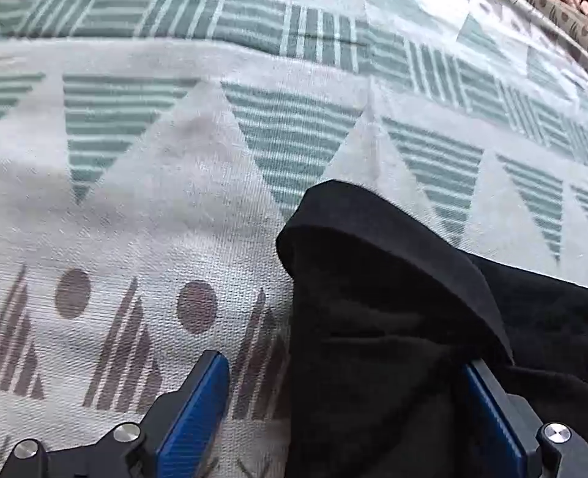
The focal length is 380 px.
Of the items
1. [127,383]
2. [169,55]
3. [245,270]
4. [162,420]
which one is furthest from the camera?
[169,55]

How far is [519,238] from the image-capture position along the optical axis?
0.171 meters

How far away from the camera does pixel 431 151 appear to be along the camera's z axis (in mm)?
175

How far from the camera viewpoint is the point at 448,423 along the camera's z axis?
0.320 feet

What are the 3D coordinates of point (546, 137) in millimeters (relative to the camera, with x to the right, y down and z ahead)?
(180, -77, 222)

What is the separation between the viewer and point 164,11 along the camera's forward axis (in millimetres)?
168

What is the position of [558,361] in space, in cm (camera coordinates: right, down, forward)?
(10.8, 5.0, 12.2)

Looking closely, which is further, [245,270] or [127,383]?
[245,270]

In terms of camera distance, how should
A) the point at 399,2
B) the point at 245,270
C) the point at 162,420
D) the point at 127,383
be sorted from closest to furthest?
the point at 162,420 < the point at 127,383 < the point at 245,270 < the point at 399,2

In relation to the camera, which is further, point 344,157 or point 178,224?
point 344,157

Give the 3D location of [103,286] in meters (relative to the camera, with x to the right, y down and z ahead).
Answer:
(-0.062, 0.014, 0.111)

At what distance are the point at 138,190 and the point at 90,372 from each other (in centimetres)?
6.4

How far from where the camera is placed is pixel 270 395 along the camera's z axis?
11.1 cm

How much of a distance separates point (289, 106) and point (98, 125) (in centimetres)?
8.2

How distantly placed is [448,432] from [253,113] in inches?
5.53

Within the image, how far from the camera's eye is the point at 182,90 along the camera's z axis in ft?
0.490

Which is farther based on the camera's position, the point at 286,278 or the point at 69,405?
the point at 286,278

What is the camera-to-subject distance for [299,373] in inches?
4.10

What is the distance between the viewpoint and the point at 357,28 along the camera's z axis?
0.199 m

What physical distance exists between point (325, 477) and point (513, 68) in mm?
308

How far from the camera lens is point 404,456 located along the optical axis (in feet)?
0.307

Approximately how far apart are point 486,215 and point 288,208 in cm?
10.1

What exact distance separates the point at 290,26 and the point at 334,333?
0.541ft
